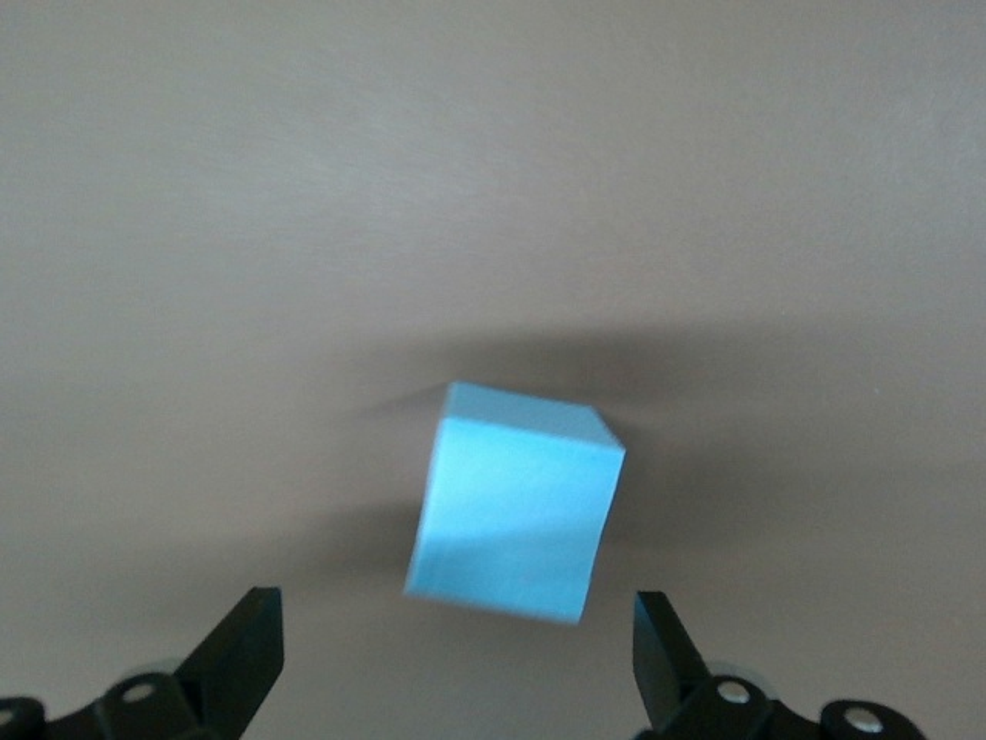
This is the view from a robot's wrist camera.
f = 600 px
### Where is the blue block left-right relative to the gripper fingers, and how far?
I'd say 19 millimetres to the right.

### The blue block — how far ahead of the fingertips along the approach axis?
Looks like 15 millimetres.

